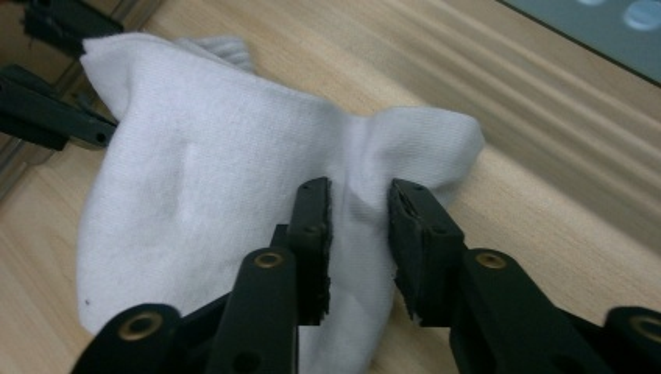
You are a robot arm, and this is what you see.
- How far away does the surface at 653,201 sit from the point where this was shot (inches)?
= 4.1
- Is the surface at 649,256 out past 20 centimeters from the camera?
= no
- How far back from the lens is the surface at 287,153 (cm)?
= 8.7
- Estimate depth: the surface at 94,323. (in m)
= 0.080
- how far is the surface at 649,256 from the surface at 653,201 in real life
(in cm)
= 1.7
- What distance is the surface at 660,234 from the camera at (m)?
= 0.102
